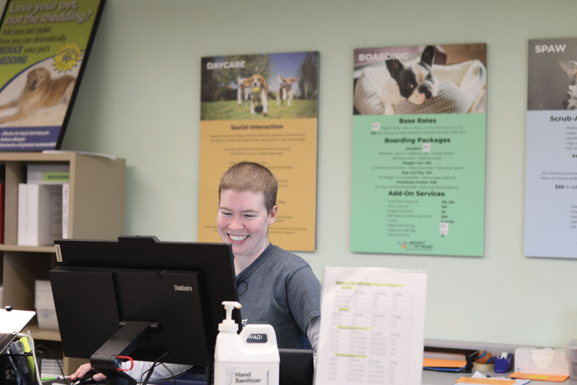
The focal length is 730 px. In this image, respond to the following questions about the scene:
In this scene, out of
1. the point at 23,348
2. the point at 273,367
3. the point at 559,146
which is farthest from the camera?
the point at 559,146

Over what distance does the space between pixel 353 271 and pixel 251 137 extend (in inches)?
78.4

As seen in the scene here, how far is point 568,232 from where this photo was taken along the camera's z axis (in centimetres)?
287

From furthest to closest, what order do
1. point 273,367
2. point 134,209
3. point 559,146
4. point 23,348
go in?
point 134,209 → point 559,146 → point 23,348 → point 273,367

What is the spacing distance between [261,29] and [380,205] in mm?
978

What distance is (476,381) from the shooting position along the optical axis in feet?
8.29

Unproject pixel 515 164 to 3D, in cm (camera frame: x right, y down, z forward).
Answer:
(92, -11, 296)

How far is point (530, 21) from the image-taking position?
2.97m

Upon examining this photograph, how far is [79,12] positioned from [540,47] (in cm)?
214

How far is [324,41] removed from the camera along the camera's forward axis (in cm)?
324

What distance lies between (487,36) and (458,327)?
3.95ft

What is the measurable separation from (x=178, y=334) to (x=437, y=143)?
177cm

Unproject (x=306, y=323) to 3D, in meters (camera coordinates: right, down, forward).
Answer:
(0.04, 0.32, 1.77)

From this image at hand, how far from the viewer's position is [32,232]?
322 cm

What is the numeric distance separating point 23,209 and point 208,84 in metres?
1.01

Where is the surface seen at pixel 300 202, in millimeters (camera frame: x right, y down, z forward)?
(54, 45, 3213)

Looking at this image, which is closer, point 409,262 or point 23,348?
point 23,348

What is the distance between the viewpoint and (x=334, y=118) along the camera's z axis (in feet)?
10.5

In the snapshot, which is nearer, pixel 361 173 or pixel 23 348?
pixel 23 348

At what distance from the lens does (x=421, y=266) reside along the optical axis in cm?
305

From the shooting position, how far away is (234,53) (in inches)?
133

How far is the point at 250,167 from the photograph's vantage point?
6.31 ft
